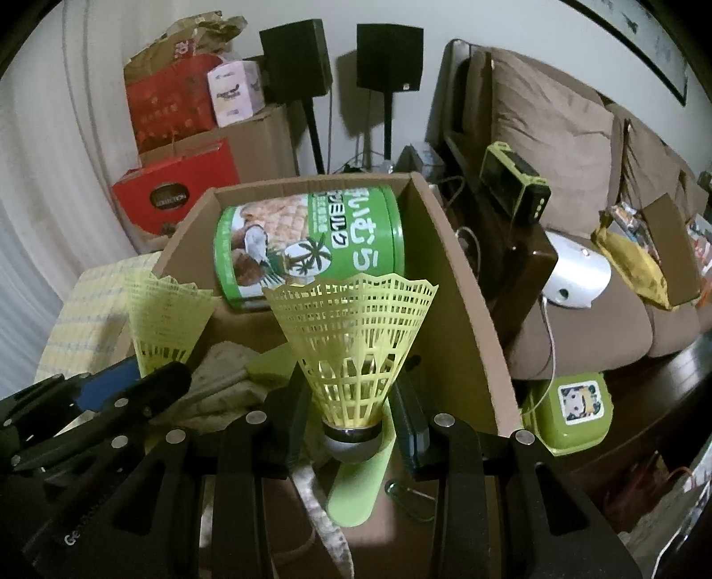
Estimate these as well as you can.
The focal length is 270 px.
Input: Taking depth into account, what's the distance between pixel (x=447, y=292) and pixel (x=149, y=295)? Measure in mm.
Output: 177 mm
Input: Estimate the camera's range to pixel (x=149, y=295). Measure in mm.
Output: 111 mm
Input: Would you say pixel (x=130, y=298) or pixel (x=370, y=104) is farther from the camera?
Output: pixel (x=370, y=104)
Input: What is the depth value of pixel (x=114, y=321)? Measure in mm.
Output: 264 mm
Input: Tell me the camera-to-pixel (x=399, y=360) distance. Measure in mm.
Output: 96 mm
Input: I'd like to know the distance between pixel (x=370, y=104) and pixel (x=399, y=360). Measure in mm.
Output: 982 mm
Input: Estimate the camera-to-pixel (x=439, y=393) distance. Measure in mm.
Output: 183 mm
